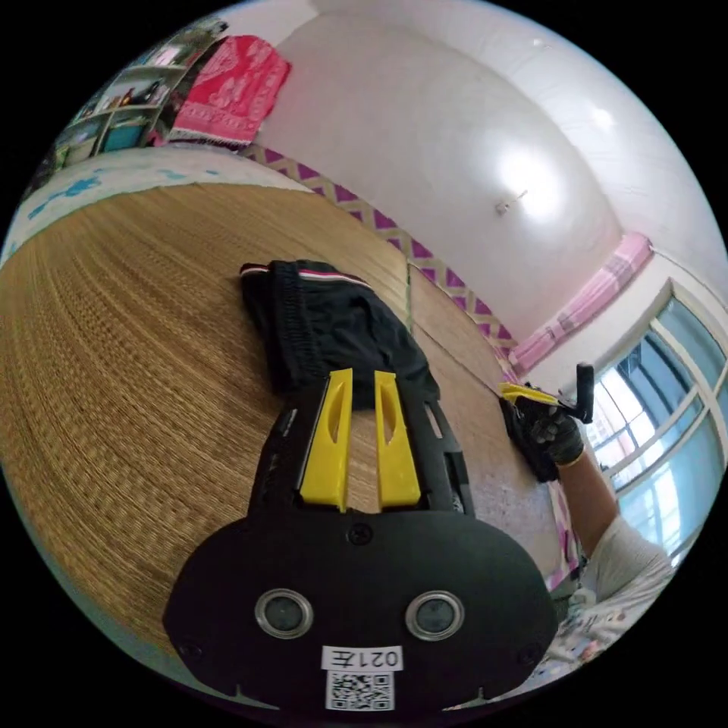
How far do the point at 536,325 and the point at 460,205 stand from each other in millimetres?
1527

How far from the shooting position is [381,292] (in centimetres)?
82.6

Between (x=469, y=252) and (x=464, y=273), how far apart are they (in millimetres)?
215

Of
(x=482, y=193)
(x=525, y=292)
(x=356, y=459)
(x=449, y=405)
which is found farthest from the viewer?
(x=525, y=292)

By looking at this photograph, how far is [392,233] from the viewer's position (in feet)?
5.534

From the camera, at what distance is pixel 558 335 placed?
165.9 cm

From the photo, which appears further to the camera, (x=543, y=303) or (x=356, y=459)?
(x=543, y=303)

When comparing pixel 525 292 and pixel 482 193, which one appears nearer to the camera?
pixel 482 193

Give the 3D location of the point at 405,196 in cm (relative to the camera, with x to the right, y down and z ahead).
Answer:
(31.7, -147.0, 145.0)

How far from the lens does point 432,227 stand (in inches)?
62.76

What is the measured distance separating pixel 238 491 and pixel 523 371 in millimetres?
2538

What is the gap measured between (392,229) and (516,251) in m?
1.206

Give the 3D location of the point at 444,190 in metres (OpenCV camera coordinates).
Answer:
(0.646, -1.507, 1.352)

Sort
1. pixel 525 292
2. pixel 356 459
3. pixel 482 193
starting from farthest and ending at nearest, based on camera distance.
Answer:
1. pixel 525 292
2. pixel 482 193
3. pixel 356 459

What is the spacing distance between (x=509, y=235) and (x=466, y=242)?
43.2cm

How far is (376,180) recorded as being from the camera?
1379 mm

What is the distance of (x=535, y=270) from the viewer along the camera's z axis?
1598 millimetres

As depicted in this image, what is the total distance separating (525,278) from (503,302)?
35.3 cm

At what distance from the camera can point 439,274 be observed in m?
1.867

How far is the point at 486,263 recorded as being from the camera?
170.4 centimetres

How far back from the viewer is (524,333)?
2037mm

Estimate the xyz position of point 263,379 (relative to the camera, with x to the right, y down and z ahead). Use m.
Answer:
(-0.168, 0.015, 0.319)

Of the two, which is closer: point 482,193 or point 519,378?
point 482,193
